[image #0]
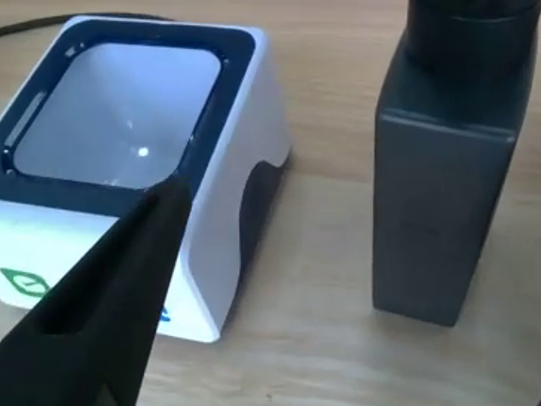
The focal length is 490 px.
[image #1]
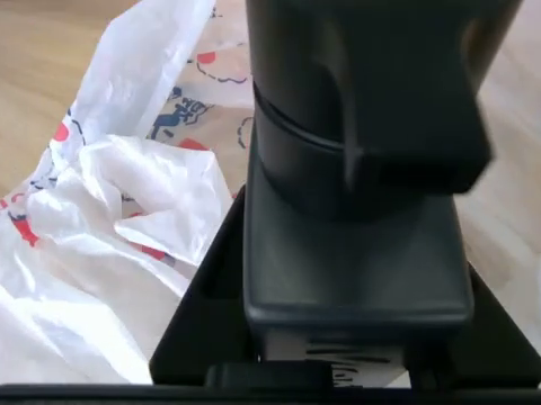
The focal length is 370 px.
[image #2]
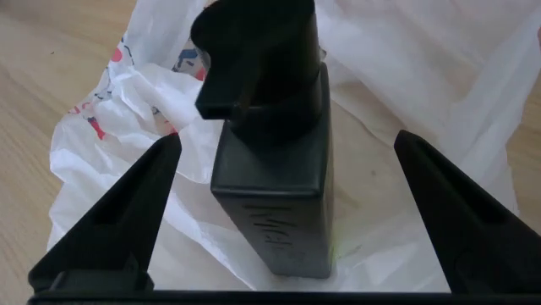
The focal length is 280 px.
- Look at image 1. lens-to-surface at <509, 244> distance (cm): 19.1
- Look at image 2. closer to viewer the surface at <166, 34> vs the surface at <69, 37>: surface at <166, 34>
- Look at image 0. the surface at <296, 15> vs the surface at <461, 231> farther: surface at <296, 15>
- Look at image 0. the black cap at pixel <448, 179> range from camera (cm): 11.7
